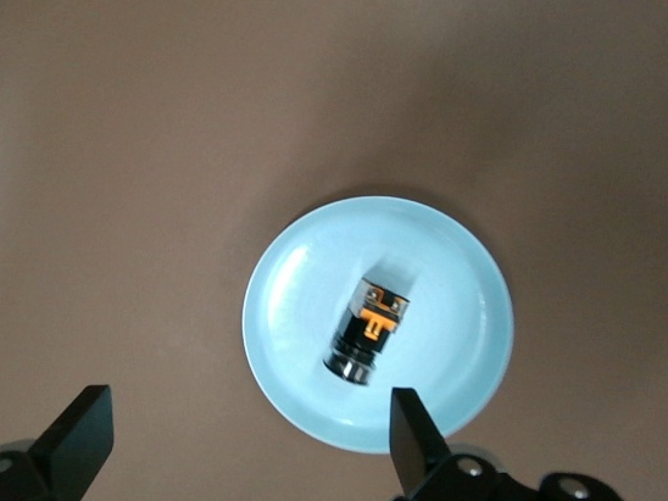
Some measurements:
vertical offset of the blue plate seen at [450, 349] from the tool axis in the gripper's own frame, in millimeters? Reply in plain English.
Shift 33 mm down.

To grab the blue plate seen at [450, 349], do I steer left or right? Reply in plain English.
Confirmed: right.

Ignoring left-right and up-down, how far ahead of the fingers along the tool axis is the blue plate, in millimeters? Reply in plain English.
It's 168 mm.

